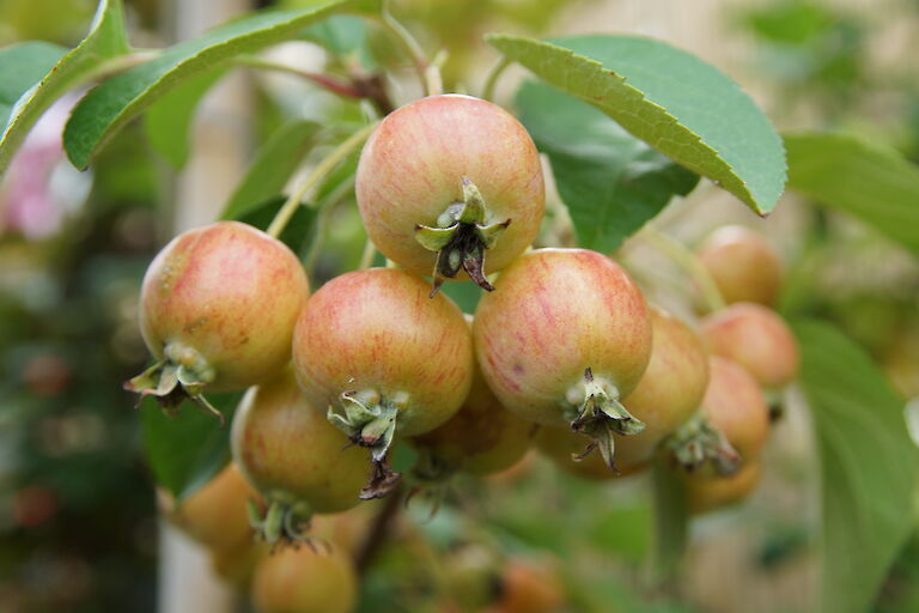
Prompt: Camera-wise, the fruit stem near 317,177 or the red blushed crabapple near 382,359, which is closer?
[A] the fruit stem
[B] the red blushed crabapple
Response: B

Prompt: Tell me if the red blushed crabapple near 382,359 would slide into a 5 cm opening without touching the sides.
[A] No
[B] Yes
Response: B

